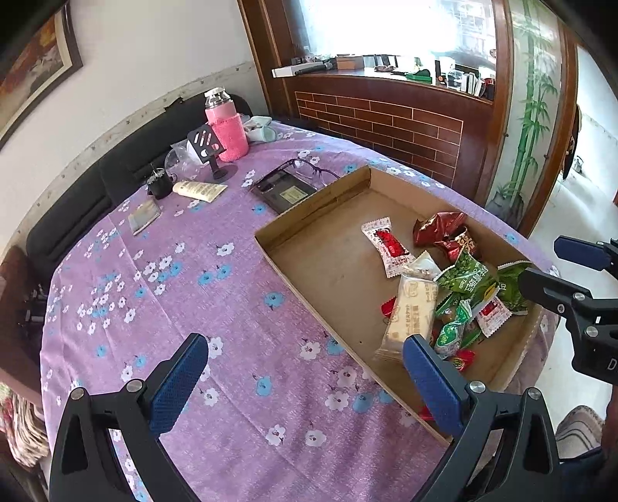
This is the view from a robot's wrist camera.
### At what distance from the camera does the spot at pixel 462,351 appear? Tell me briefly.
Close to 6.5 inches.

### Of the spot at pixel 326,430 and the spot at pixel 119,387, which one is farther from the camera? Tell me briefly.
The spot at pixel 119,387.

### i need the depth for the spot at pixel 454,233
Tell me briefly.
9.0 inches.

### Determine whether the spot at pixel 382,225 or the spot at pixel 327,364 is closer to the camera. Tell me briefly.
The nearer one is the spot at pixel 327,364.

